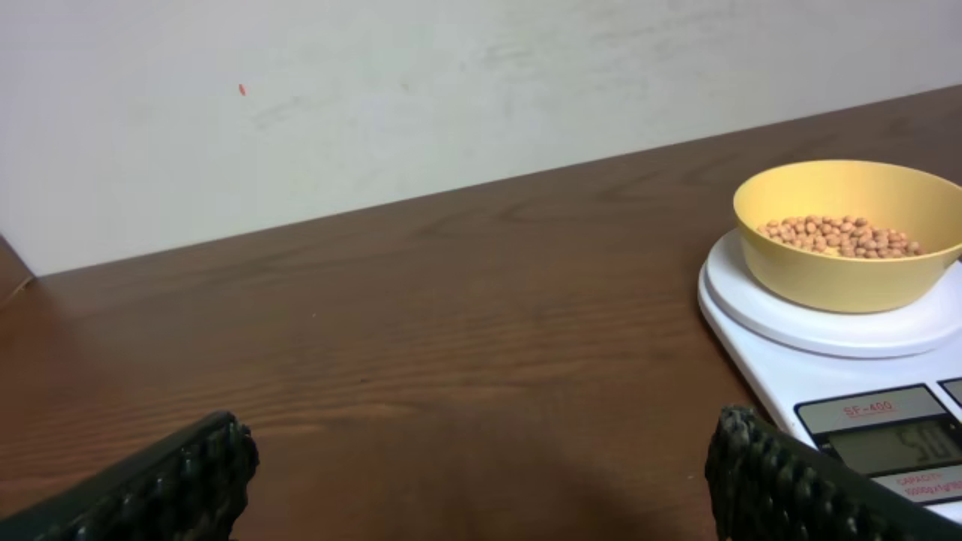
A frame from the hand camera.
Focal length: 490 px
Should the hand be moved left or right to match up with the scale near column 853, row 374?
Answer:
Right!
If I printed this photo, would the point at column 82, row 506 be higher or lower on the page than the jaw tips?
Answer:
The point at column 82, row 506 is lower in the photo.
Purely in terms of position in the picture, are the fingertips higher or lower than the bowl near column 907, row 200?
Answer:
The fingertips are lower in the picture.
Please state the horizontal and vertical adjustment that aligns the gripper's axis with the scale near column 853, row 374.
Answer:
Move 19.5 centimetres to the right and 9.0 centimetres down.
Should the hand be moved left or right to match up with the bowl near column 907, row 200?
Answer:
Right!
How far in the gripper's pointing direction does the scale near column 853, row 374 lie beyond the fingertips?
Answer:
Something like 13.5 centimetres.
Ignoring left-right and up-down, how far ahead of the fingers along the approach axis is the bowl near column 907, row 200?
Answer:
21.7 centimetres ahead.
